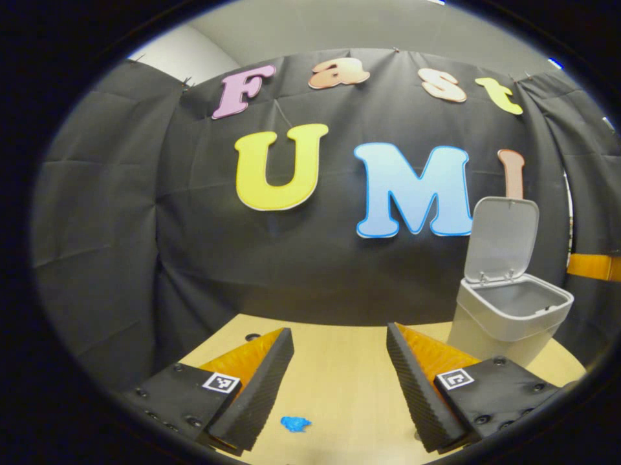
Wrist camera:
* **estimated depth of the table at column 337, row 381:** 15.8 inches
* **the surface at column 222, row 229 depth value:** 29.2 inches
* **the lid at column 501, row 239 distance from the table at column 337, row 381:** 22.5 inches
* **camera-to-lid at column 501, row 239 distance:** 12.6 inches
